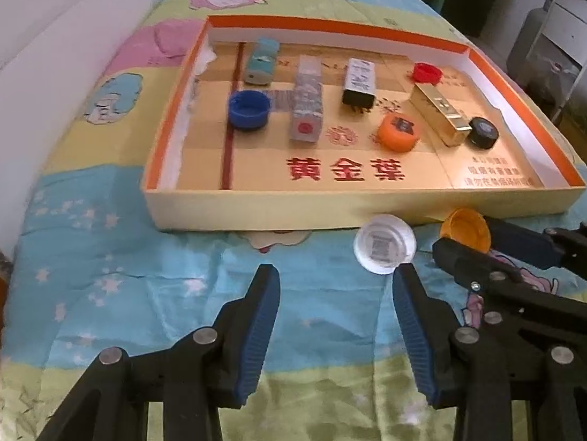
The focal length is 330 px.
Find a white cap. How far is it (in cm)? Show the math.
Location: (385, 244)
Opposite edges: (357, 259), (411, 228)
Span in the image = sqrt((411 - 357)**2 + (259 - 228)**2) = 62 px
Real span ~ 3.3 cm
Depth = focal length * real span / span in the image = 330 * 3.3 / 62 = 17.6 cm
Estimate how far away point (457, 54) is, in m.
0.35
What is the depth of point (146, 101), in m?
0.22
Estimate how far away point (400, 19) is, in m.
0.47
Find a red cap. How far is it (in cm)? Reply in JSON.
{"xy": [423, 72], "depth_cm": 30.6}
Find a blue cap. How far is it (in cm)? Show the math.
Location: (248, 106)
Opposite edges: (228, 109), (270, 109)
Span in the image = 270 - 228 = 42 px
Real span ~ 2.9 cm
Depth = focal length * real span / span in the image = 330 * 2.9 / 42 = 22.8 cm
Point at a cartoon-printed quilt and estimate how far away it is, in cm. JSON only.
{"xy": [337, 428], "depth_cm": 11.1}
